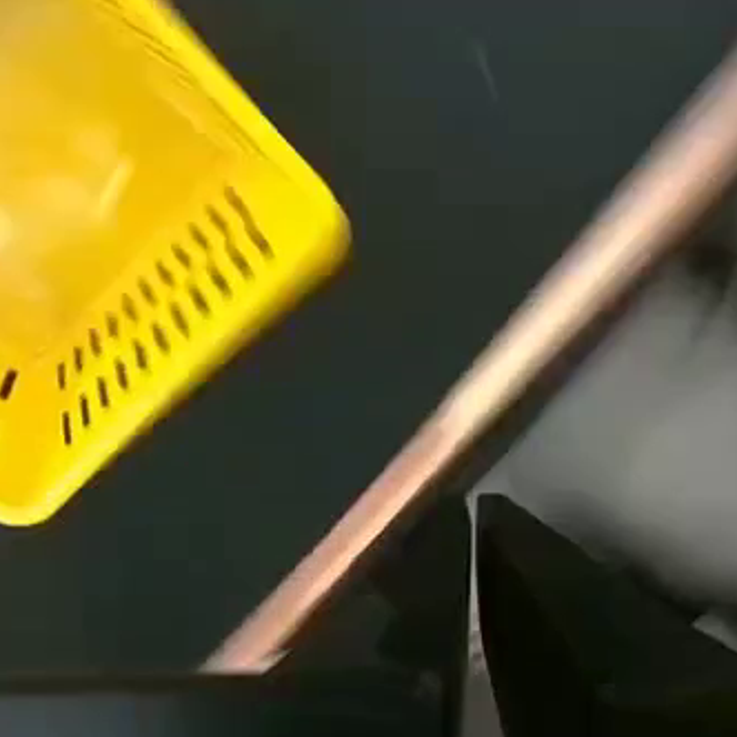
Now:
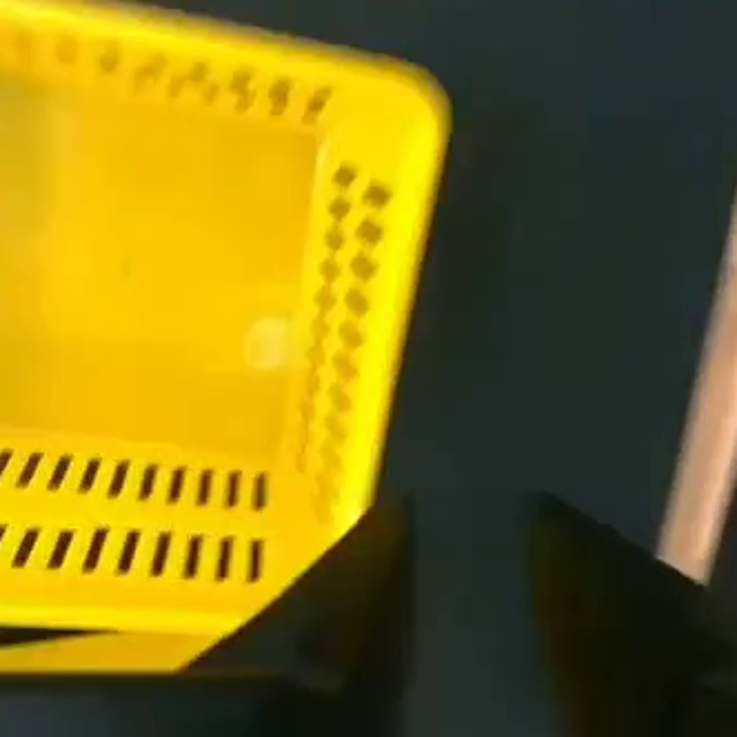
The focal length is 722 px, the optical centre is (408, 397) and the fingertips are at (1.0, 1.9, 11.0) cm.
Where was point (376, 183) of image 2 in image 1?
[263, 236]
